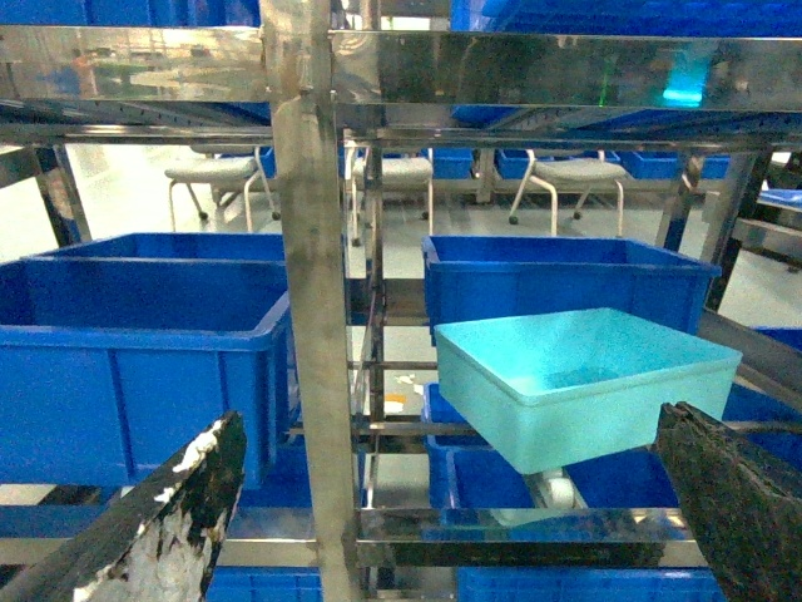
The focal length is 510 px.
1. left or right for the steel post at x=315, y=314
Left
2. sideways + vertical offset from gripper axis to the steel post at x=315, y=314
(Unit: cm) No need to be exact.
Left 7 centimeters, then down 11 centimeters
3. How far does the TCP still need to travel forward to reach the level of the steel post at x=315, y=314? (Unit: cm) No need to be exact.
Approx. 23 centimeters
